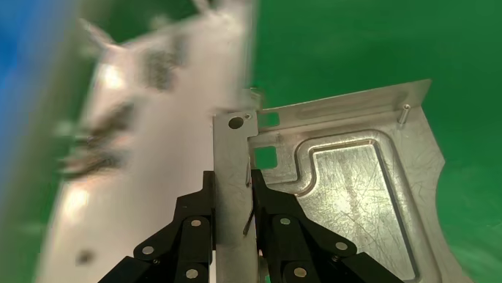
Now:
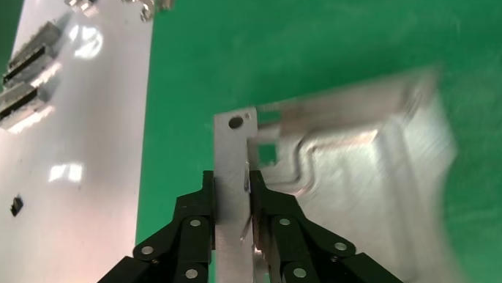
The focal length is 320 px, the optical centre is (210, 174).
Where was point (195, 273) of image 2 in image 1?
on the gripper
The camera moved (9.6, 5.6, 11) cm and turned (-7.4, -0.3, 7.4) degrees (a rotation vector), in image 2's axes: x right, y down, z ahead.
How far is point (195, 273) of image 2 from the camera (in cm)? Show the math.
Same point in image 1: it moves with the camera, so can't triangulate
Depth by eye ≈ 9.7 cm
